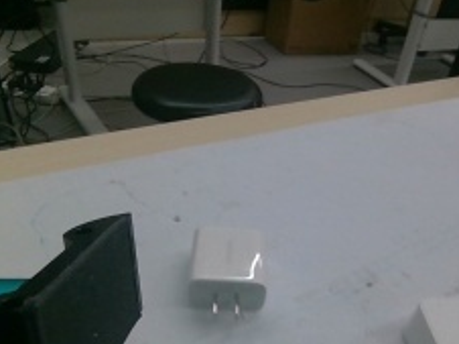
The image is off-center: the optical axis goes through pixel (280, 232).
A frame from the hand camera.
(1) Compute the position of the white plug-in charger relative to the camera in inches. Axis convention: x right, y down, z forward.
Solution: (-1.3, 0.6, 10.8)
